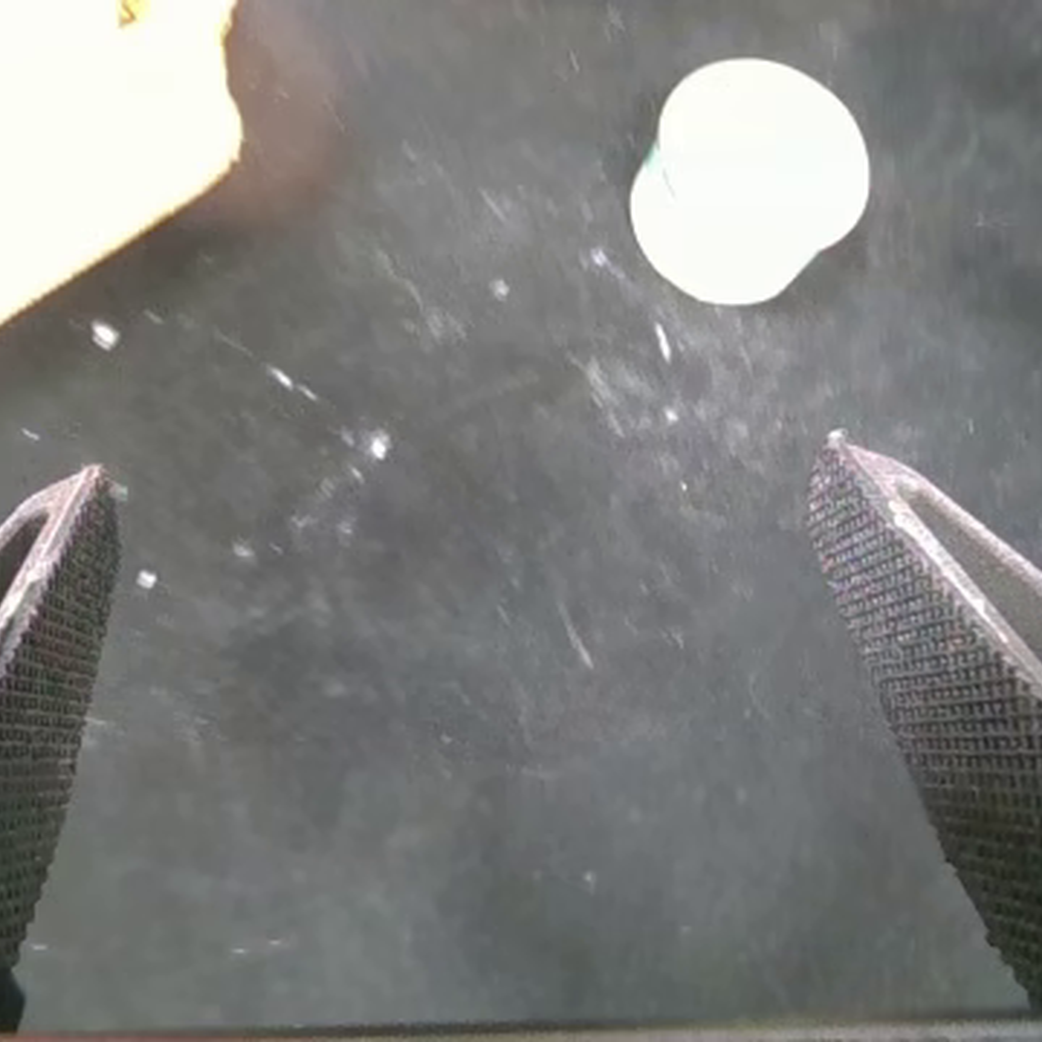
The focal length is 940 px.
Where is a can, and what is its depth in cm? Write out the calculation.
Location: (748, 183)
Edges: (652, 148), (852, 225)
Span in pixels = sqrt((852 - 652)**2 + (225 - 148)**2) = 214 px
Physical span ~ 6.4 cm
Distance from the camera = focal length * physical span / span in pixels = 940 * 6.4 / 214 = 28.1 cm
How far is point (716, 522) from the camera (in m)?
0.289
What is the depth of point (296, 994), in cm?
24.1
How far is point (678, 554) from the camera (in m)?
0.285
